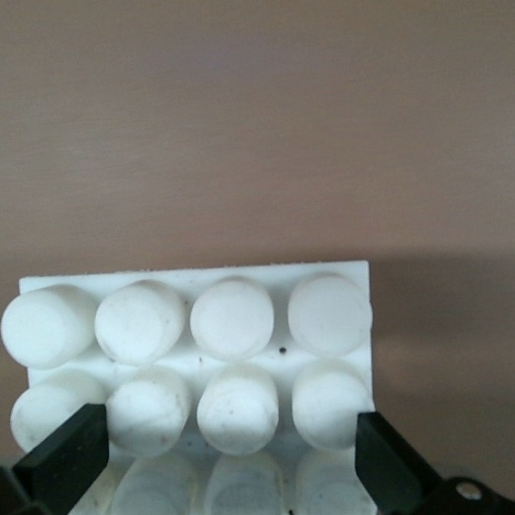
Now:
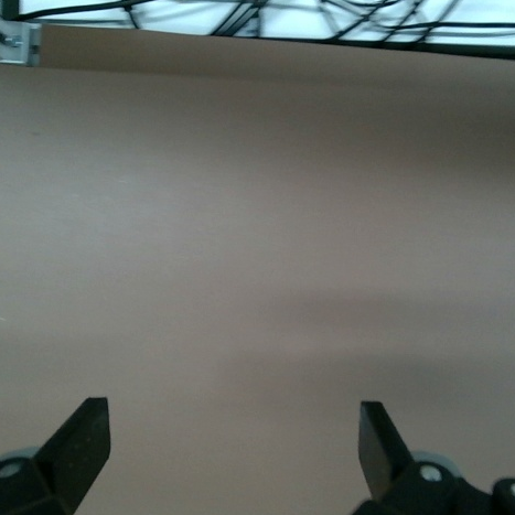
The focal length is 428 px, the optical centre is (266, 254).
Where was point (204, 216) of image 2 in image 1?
out of view
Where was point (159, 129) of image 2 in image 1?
out of view
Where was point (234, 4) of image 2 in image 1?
out of view
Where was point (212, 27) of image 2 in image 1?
out of view
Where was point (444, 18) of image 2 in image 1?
out of view
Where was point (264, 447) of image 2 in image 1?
hidden
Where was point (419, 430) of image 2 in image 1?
out of view
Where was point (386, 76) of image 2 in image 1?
out of view
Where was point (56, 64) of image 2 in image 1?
out of view
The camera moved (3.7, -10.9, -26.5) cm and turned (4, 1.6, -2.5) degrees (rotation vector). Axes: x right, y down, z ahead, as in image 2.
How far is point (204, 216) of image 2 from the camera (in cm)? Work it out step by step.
In image 1: out of view, so can't triangulate
Depth ≈ 42.1 cm
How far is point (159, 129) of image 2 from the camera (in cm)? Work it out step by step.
In image 1: out of view, so can't triangulate
Depth ≈ 42.2 cm
